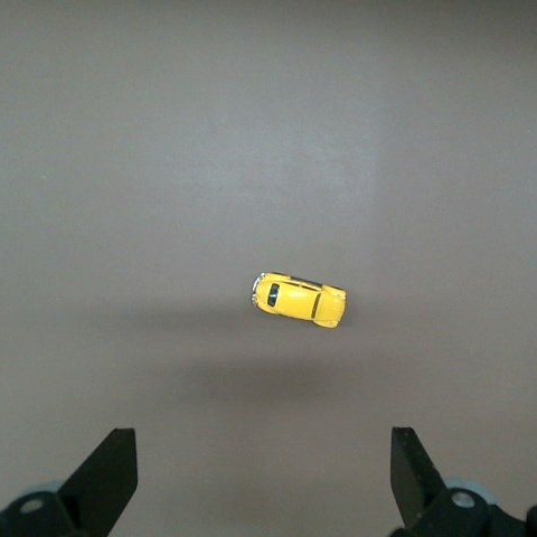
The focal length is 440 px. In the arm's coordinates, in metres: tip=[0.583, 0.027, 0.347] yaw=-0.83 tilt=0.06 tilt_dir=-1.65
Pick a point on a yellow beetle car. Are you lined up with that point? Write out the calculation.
Yellow beetle car: at (278, 293)
Where the gripper would land: (270, 290)
Offset right in the image ~ 0.007 m
Offset up in the image ~ -0.003 m
Image right, in the arm's axes = (cos(yaw), sin(yaw)) = (cos(-0.83), sin(-0.83)) = (0.675, -0.738)
Image up, in the arm's axes = (-sin(yaw), cos(yaw)) = (0.738, 0.675)
Move = offset right * image right + offset up * image up = 0.007 * (0.675, -0.738) + (-0.003) * (0.738, 0.675) = (0.003, -0.007) m
Target = tip + move = (0.583, 0.027) + (0.003, -0.007) = (0.586, 0.020) m
Length of the move = sqrt(0.003**2 + (-0.007)**2) = 0.008 m
Lined up (within 0.02 m)? 0.008 < 0.02, so yes
